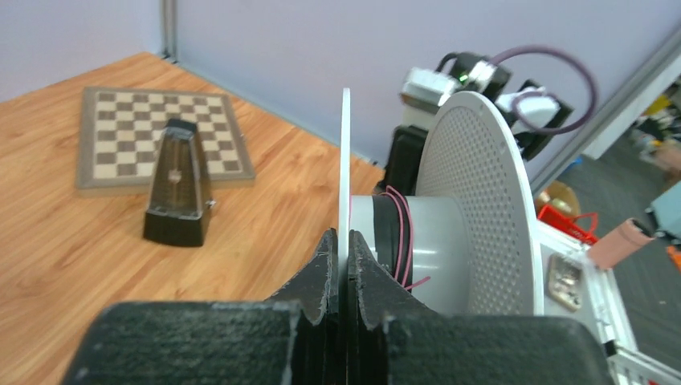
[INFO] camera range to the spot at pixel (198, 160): 19.1 in
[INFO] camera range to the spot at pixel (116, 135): 25.0 in
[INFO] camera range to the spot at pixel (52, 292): 17.7 in
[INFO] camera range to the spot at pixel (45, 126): 24.8 in
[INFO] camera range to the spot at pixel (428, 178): 8.9 in
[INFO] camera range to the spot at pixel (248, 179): 26.5 in
